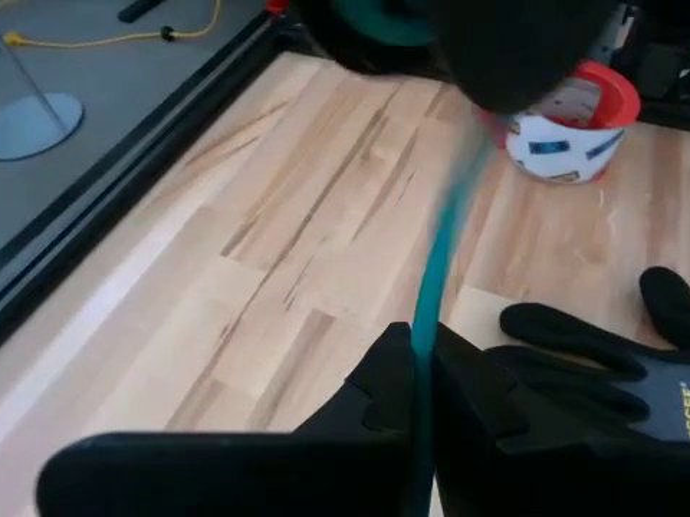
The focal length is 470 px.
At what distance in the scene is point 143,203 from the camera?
39.4 cm

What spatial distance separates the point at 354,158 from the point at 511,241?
0.151m

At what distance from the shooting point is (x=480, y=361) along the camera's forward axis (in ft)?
0.262

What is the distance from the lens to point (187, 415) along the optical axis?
0.281 metres

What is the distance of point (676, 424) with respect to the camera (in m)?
0.237

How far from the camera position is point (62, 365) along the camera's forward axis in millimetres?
309

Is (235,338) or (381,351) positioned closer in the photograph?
(381,351)

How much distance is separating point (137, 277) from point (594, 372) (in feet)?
1.019

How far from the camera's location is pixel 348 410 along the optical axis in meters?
0.064

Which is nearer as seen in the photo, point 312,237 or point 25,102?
point 312,237

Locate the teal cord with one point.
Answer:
(443, 236)

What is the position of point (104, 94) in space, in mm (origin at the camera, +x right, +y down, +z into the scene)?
(-1010, -691, 1990)

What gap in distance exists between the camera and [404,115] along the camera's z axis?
1.422 feet

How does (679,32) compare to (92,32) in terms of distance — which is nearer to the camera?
(679,32)

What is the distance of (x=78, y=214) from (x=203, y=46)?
2.060 m

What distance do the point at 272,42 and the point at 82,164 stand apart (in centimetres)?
148.9

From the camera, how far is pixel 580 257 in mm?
322

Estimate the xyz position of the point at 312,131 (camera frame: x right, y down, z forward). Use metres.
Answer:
(-0.029, -0.117, 0.432)
